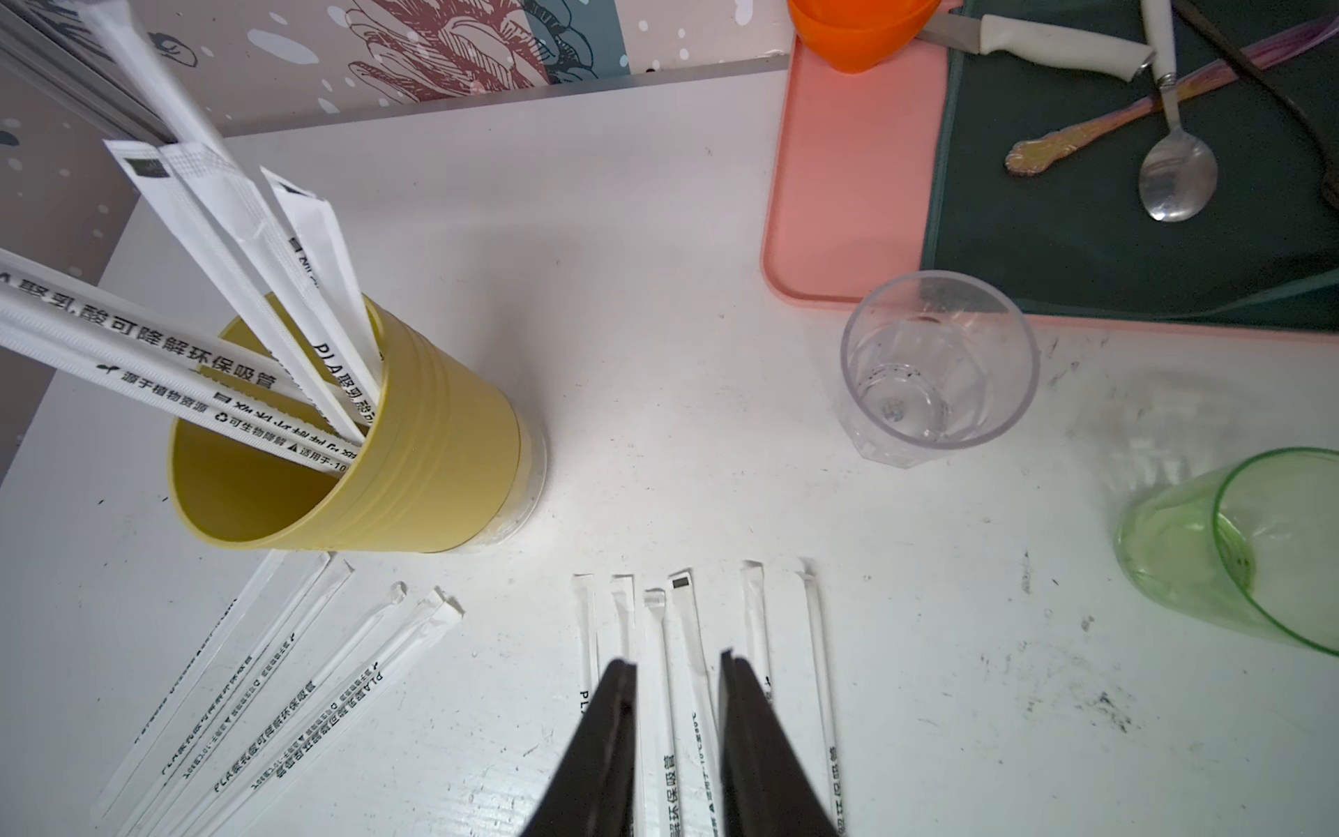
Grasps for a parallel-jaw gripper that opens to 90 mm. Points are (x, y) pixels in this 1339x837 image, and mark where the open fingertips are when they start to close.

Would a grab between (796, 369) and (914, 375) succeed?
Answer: Yes

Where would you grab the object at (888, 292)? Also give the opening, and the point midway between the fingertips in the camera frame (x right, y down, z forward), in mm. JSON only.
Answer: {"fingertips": [[826, 421], [1020, 427]], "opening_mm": 90, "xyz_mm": [125, 5, 238]}

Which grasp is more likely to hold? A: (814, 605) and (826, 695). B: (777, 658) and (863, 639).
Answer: B

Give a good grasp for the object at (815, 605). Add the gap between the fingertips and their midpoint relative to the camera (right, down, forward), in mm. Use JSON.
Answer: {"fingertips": [[775, 614], [856, 615]], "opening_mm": 46, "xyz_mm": [84, 110, 276]}

